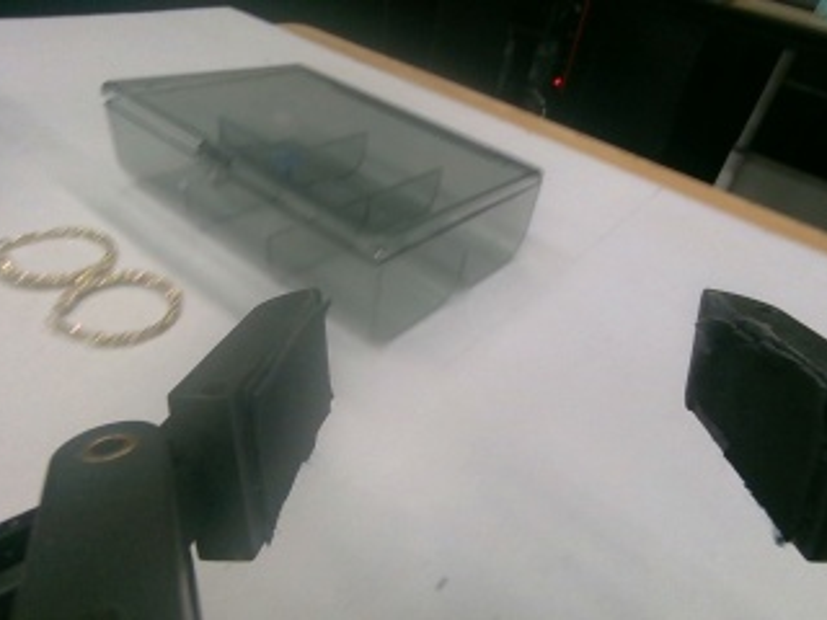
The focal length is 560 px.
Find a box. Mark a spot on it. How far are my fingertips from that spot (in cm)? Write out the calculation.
Where the fingertips would meet: pixel (508, 342), depth ≈ 11.2 cm
Box: pixel (399, 200), depth ≈ 30.3 cm
Forward = object depth − fingertip depth = 30.3 − 11.2 = 19.1 cm
Right of the fingertips ≈ -4.4 cm
Down from the fingertips ≈ -6.6 cm
Total distance = √(forward² + right² + down²) = √(19.1² + (-4.4)² + (-6.6)²) = 20.7 cm
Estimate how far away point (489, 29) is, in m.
1.59
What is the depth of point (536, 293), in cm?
28.3
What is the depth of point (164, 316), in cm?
22.3
